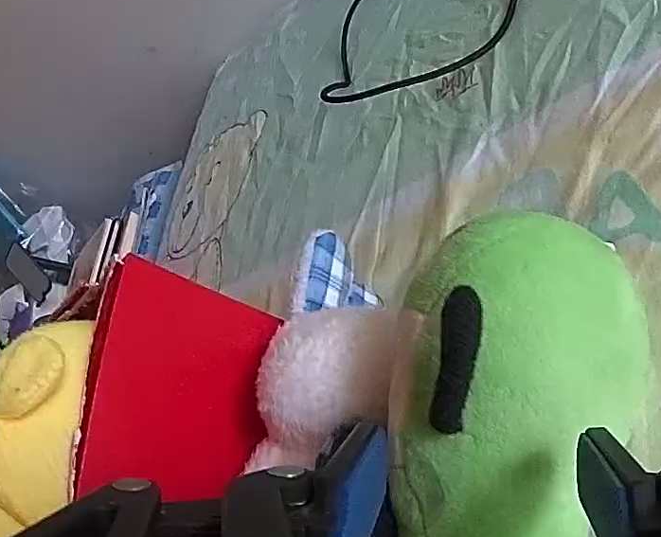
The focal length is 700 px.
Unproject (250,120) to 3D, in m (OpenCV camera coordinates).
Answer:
(-0.072, -0.126, 0.602)

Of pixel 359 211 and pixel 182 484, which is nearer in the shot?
pixel 182 484

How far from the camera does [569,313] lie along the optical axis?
0.179m

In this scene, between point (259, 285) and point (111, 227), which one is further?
point (111, 227)

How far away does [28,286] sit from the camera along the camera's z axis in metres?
0.962

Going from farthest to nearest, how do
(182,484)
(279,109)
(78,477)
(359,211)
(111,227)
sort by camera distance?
(111,227), (279,109), (359,211), (182,484), (78,477)

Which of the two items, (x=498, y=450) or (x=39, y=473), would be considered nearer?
(x=498, y=450)

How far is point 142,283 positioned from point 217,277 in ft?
0.838

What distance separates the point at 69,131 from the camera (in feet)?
3.006

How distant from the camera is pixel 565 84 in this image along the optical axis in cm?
29.4

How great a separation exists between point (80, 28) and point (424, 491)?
2.359 ft

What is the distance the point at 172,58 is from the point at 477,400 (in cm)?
68.1

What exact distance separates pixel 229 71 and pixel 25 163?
0.462 m

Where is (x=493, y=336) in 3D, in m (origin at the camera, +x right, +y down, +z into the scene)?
(0.042, 0.018, 0.178)

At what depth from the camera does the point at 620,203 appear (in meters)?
0.245

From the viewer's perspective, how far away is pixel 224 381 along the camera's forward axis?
28.2 centimetres

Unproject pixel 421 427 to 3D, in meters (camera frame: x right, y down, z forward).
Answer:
(0.023, 0.042, 0.181)

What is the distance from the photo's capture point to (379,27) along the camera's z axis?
0.475 m

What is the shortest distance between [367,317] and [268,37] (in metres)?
0.481

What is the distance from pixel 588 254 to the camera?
0.192 meters

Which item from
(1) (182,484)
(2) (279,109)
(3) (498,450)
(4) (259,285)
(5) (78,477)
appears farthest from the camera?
(2) (279,109)

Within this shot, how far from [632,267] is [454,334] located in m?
0.097

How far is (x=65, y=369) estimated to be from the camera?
0.814 feet
